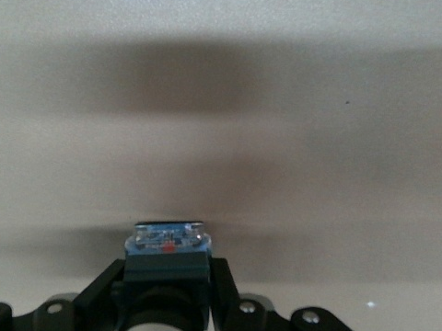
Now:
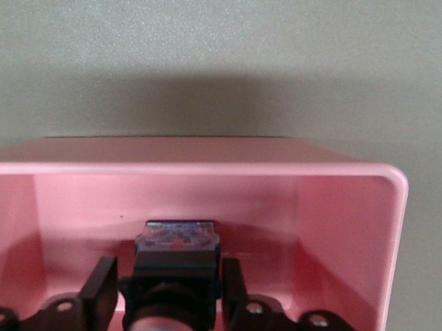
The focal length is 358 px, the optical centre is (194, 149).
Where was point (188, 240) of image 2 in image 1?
moved
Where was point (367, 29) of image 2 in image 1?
out of view
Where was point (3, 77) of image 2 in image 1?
out of view
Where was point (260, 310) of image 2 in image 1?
on the gripper
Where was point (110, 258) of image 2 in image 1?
on the gripper
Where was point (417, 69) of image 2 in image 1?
out of view
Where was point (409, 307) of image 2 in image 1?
out of view
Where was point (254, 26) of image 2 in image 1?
out of view
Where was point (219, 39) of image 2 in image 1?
out of view
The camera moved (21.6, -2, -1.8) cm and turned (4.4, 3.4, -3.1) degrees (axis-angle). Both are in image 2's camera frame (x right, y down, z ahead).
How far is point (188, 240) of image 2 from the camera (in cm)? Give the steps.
Same point in image 1: it moved, so can't triangulate
Depth by eye ≈ 15.6 cm
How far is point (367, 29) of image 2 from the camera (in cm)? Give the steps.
Same point in image 1: out of view, so can't triangulate
Depth by eye ≈ 15.6 cm
